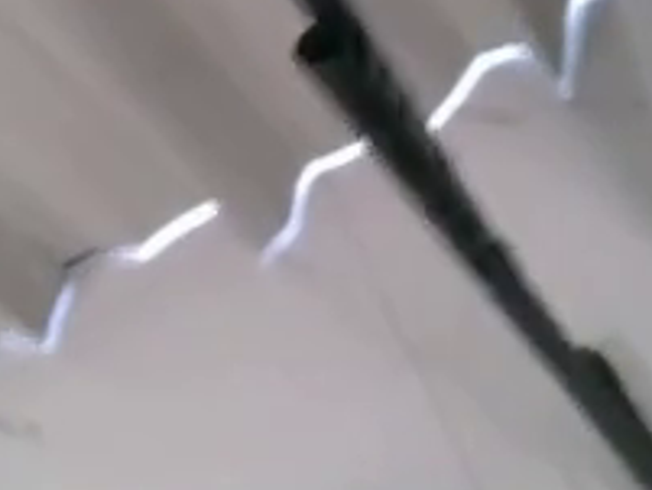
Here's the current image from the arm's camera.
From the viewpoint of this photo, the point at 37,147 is 1.20 meters away.
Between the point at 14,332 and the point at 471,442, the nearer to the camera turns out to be the point at 471,442.
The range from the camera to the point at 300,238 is 1.43 meters.
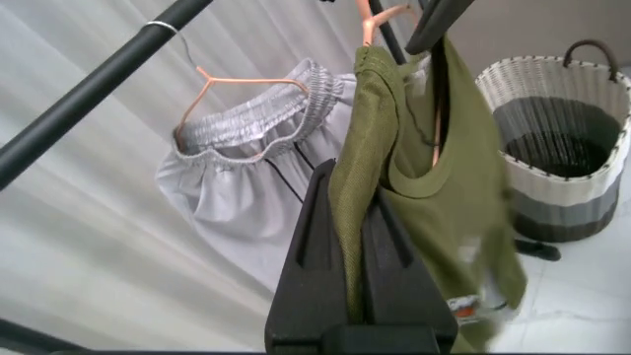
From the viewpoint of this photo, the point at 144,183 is 0.92 meters away.
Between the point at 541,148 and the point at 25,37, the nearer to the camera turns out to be the point at 25,37.
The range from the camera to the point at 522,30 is 1.37 meters.
